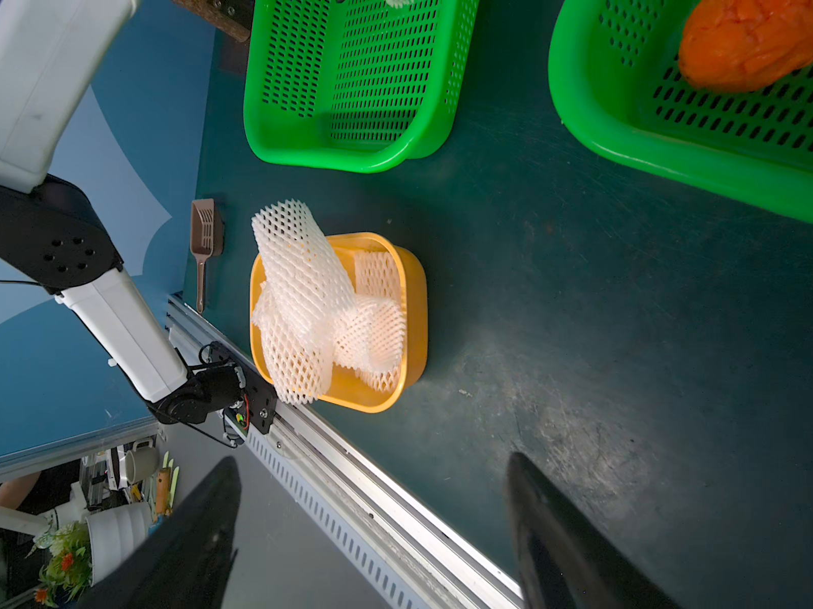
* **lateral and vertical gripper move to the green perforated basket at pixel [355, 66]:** Left by 1.6 cm, then up by 12.5 cm
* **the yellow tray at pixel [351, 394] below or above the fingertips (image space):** Above
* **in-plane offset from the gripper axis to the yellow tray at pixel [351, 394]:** Left by 1.6 cm, then down by 17.0 cm
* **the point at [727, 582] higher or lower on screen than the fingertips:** Lower
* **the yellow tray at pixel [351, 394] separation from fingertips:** 27.3 cm
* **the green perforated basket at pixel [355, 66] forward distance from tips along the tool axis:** 42.8 cm
